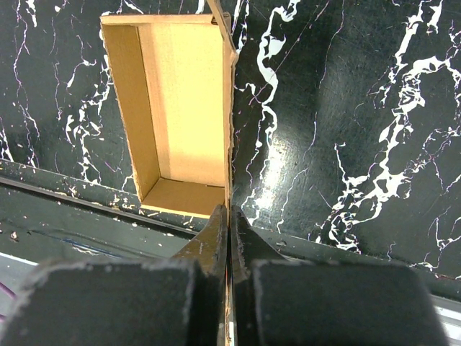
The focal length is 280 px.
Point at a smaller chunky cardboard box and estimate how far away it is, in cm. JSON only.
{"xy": [171, 63], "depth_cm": 26.4}
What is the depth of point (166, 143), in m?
0.308
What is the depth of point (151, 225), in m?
0.378
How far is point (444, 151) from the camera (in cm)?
27.4
